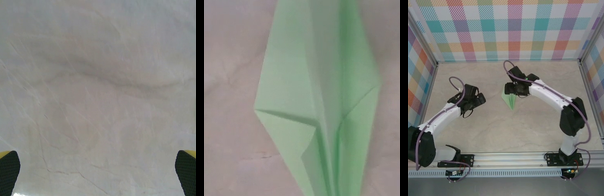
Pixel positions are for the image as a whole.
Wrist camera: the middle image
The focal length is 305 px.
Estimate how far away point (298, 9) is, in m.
0.250
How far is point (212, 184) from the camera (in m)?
0.264
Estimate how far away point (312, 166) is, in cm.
24.6
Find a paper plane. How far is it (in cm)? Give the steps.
Pixel: (322, 124)
Opposite edges: (255, 100), (372, 123)
Size in pixels = sqrt((372 - 255)^2 + (123 - 100)^2) = 119 px
True size: about 9.9 cm
Depth = focal length * true size / size in pixels = 305 * 9.9 / 119 = 25.4 cm
